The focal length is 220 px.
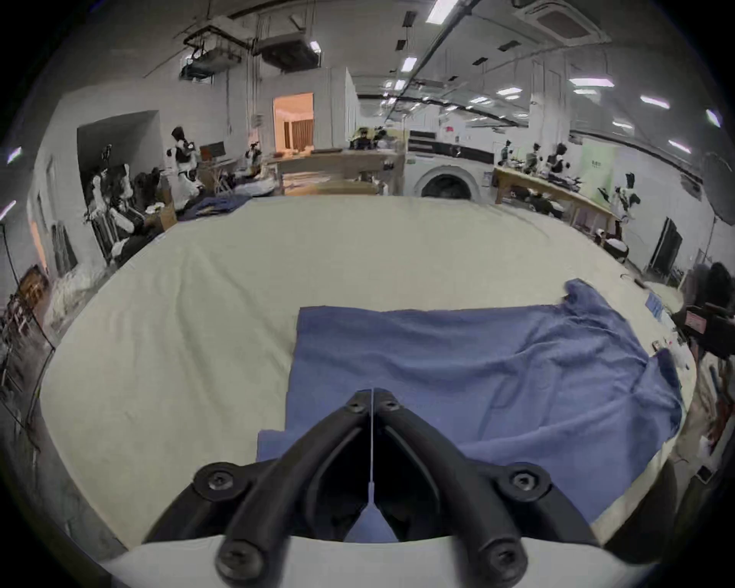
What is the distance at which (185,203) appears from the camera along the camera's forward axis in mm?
2326

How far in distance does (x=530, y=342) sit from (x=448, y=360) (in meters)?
0.114

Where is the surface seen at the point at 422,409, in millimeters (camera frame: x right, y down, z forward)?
(44, 94, 158)

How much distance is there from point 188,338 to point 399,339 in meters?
0.288

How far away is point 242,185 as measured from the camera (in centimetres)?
299.6

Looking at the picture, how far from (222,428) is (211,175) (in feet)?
15.209

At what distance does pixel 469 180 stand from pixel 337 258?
1237 millimetres

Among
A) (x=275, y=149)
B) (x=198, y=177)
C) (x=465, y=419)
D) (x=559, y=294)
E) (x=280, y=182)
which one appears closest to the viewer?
(x=465, y=419)

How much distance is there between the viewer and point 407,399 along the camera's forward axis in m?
0.166

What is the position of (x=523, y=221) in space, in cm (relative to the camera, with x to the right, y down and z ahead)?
(63.3, -29.8, 70.7)

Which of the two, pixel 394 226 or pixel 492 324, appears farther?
pixel 394 226

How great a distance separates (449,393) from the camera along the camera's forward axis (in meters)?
0.169

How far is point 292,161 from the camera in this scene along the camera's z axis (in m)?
1.170

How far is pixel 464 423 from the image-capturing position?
0.145 meters

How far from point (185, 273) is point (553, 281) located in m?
0.815

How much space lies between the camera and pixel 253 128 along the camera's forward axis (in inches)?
160.67

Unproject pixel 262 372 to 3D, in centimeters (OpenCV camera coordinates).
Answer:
(-11.7, 8.6, 21.4)

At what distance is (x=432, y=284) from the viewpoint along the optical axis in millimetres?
350

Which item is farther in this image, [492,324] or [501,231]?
[501,231]

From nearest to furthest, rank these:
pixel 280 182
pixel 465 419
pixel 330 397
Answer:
pixel 465 419 < pixel 330 397 < pixel 280 182

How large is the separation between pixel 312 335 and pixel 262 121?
685.6cm

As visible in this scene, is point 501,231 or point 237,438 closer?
point 237,438

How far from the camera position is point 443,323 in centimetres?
25.5
